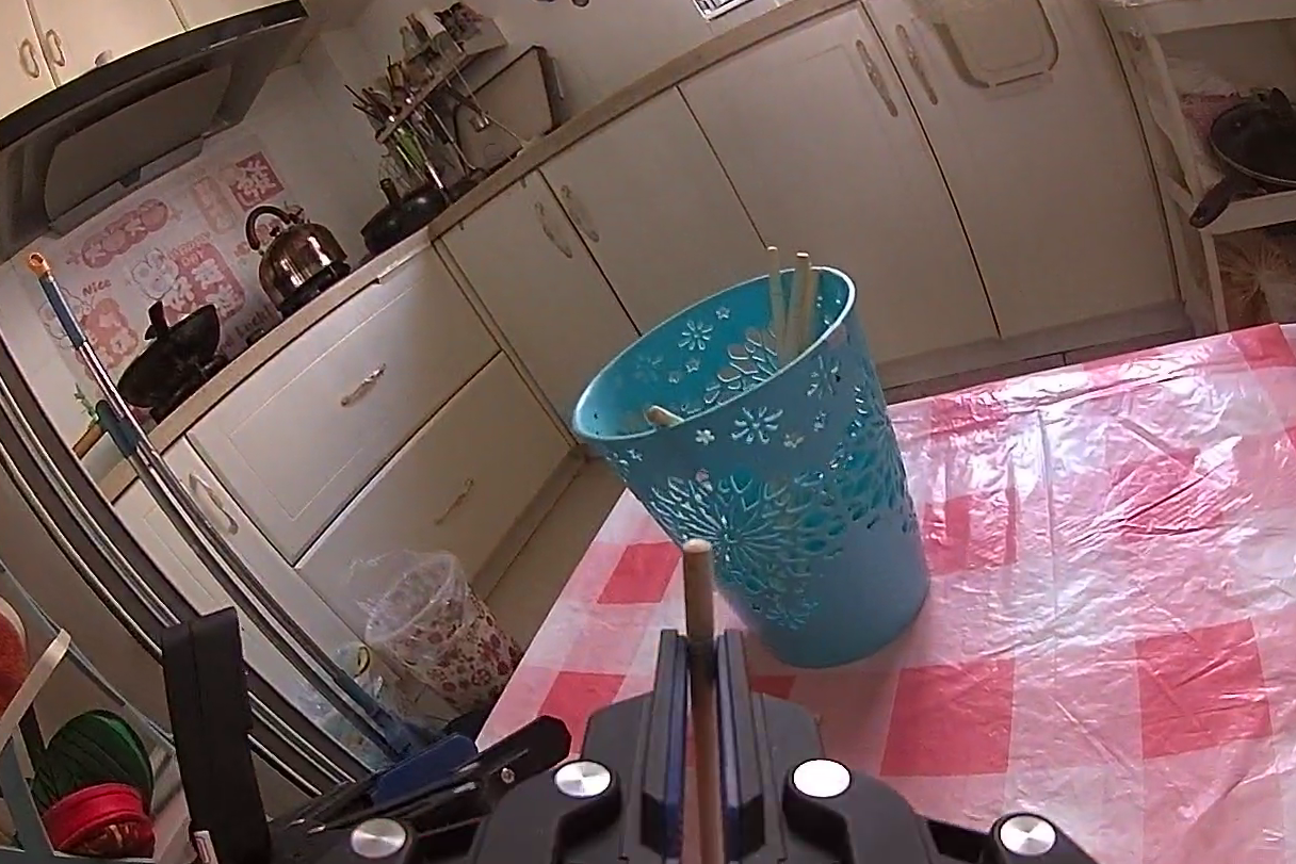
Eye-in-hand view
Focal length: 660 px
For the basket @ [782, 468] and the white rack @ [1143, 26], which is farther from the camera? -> The white rack.
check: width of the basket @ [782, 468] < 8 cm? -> No.
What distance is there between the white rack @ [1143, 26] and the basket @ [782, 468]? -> Around 0.799 m.
